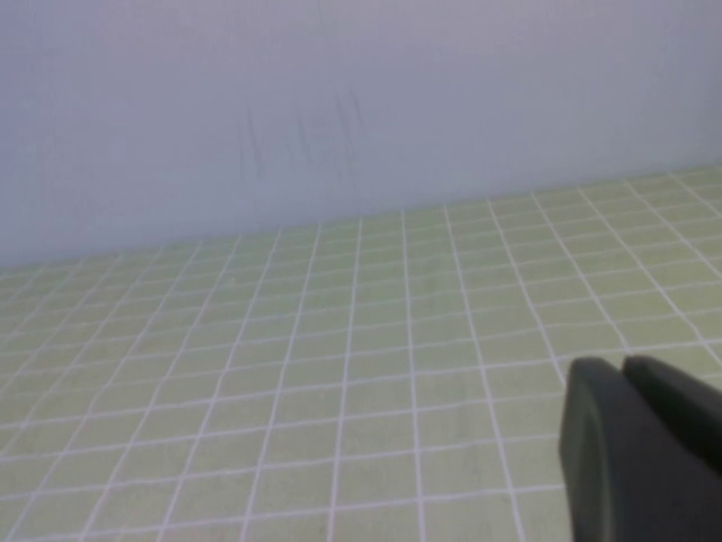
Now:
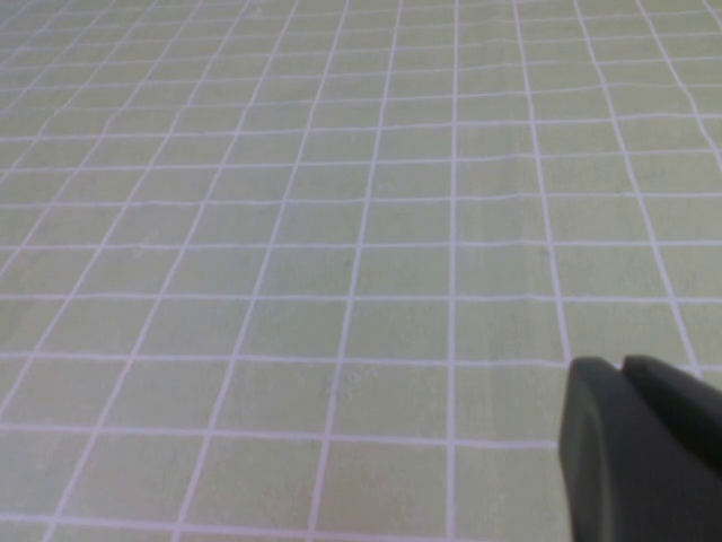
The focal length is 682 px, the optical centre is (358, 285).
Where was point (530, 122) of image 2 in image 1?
[480, 367]
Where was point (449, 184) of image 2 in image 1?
[412, 437]
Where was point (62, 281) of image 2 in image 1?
out of view
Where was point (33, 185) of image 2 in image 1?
[18, 475]
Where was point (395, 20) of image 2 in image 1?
[352, 279]
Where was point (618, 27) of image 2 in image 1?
[547, 271]
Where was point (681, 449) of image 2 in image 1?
on the gripper
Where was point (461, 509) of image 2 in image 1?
out of view
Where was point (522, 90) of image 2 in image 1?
[470, 337]
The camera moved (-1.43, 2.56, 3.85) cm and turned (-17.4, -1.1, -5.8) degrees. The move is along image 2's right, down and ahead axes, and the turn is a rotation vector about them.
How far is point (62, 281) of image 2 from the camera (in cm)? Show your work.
Same point in image 1: out of view, so can't triangulate
Estimated depth ≈ 38.6 cm
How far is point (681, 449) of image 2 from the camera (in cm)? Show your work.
Same point in image 1: it moves with the camera, so can't triangulate
Estimated depth ≈ 8.5 cm
